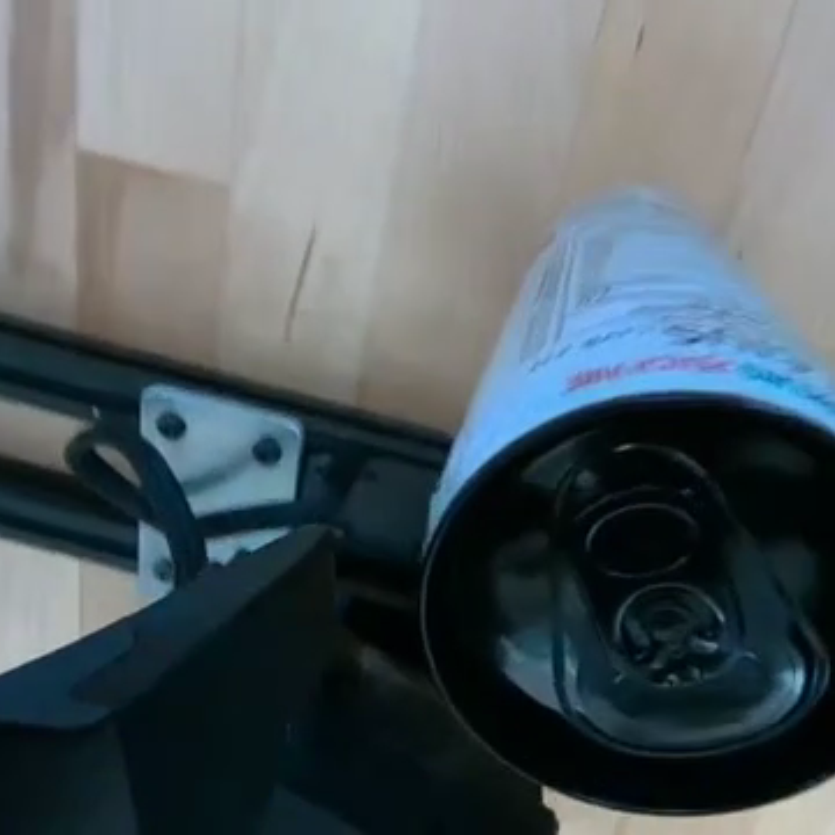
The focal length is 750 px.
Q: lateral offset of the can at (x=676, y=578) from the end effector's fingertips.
Right by 8 mm.

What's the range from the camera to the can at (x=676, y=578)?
About 82 mm.

